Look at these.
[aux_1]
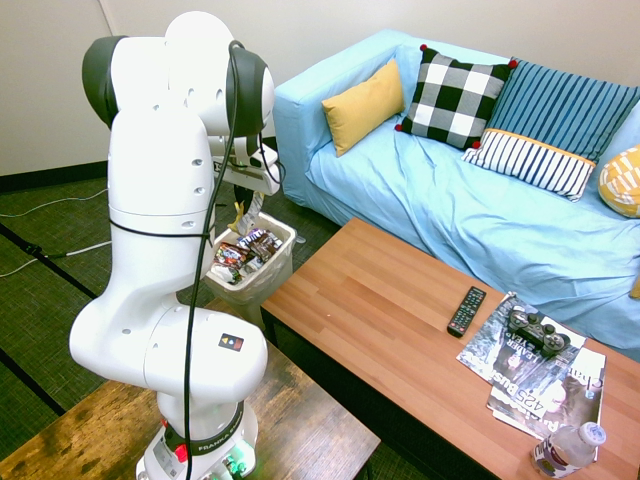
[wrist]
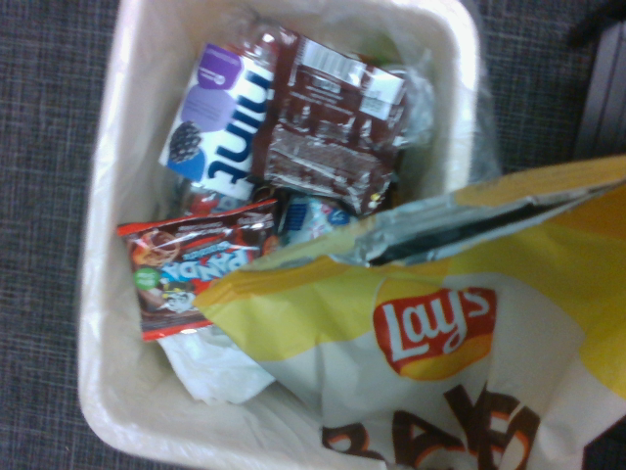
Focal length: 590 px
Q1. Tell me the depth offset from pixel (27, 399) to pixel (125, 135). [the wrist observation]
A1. -31.8 cm

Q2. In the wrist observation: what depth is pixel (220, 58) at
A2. 37.7 cm

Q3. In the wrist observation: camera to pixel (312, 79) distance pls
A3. 37.9 cm

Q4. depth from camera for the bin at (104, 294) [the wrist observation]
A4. 36.2 cm

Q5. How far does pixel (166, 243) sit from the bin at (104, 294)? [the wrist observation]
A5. 4.9 cm

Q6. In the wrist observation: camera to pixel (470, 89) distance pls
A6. 33.9 cm

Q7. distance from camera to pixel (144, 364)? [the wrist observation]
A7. 42.5 cm

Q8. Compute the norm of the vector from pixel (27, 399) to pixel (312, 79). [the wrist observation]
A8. 51.9 cm

